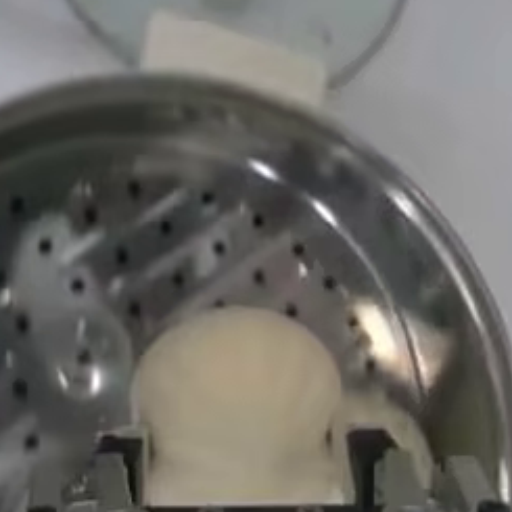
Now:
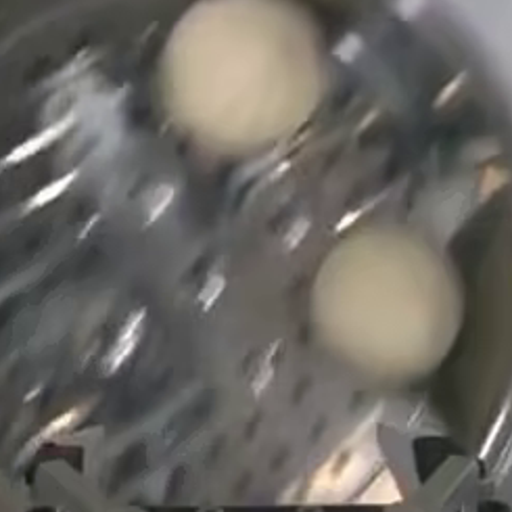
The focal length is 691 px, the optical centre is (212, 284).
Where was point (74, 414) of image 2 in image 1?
out of view
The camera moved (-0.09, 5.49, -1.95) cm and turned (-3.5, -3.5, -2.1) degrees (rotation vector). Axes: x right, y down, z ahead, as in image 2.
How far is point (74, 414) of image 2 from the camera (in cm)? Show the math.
Same point in image 1: out of view, so can't triangulate
Estimated depth ~ 33.3 cm
